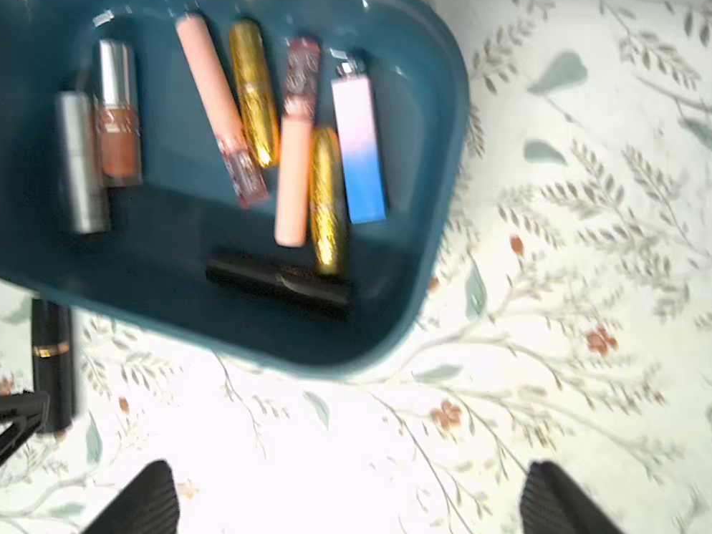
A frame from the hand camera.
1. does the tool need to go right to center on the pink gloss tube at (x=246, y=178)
no
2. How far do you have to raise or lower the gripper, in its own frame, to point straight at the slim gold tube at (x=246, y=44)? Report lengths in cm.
Move the gripper 4.9 cm up.
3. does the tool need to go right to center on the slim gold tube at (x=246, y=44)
no
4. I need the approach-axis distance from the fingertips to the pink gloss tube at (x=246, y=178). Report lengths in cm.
18.3 cm ahead.
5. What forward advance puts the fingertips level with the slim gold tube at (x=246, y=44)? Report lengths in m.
0.208 m along the approach axis.
